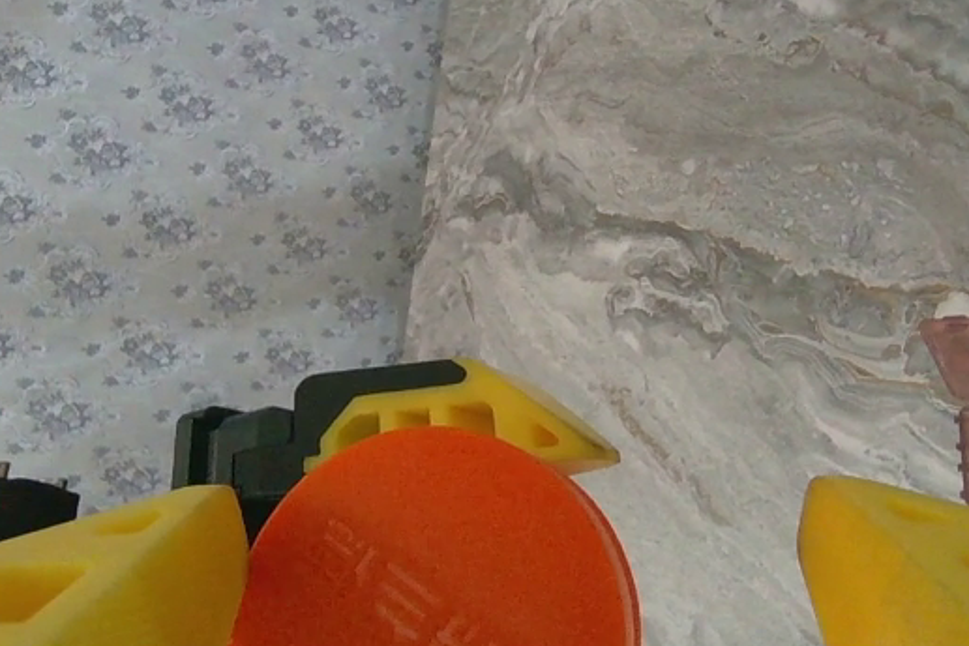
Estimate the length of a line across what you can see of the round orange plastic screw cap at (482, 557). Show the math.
Actual span ≈ 4.7 cm
Edge pixels: (252, 557), (625, 557)
Span in pixels = 625 - 252 = 373 px
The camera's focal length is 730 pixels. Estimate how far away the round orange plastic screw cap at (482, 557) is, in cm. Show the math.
Depth = focal length * actual span / span in pixels = 730 * 4.7 / 373 = 9.2 cm
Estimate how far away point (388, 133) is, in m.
0.80
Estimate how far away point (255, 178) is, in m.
0.72
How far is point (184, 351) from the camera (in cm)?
68.6
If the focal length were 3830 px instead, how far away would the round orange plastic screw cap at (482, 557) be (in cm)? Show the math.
Depth = focal length * actual span / span in pixels = 3830 * 4.7 / 373 = 48.3 cm
